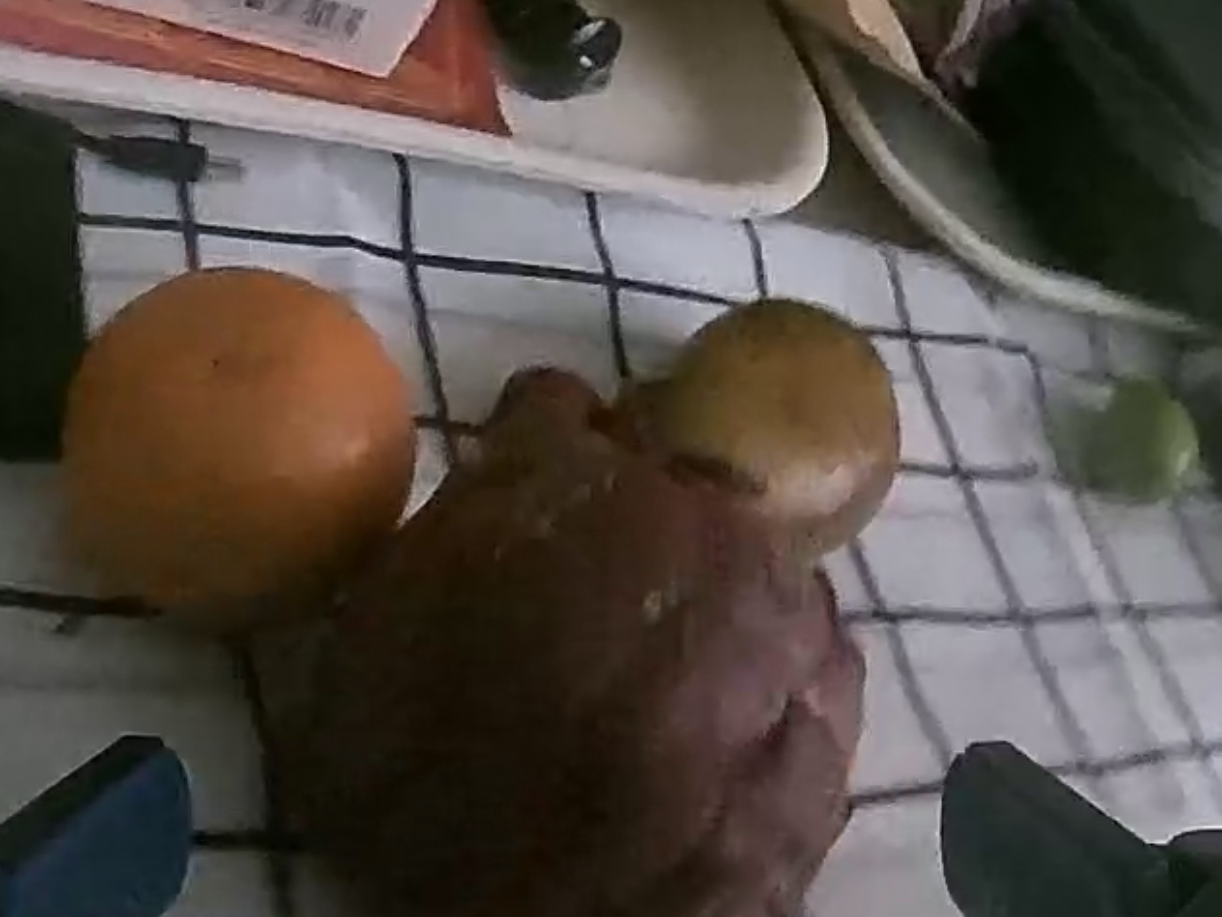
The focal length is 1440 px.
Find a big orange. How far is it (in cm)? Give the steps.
Location: (242, 442)
Opposite edges: (202, 628), (273, 271)
Size in pixels = sqrt((273 - 202)^2 + (628 - 271)^2) = 364 px
Physical size ≈ 5.1 cm
Depth = focal length * physical size / size in pixels = 1440 * 5.1 / 364 = 20.2 cm
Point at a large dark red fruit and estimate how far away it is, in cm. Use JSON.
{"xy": [579, 693], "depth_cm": 16.2}
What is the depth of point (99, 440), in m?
0.188
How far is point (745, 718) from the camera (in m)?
0.166
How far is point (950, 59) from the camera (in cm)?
38.6
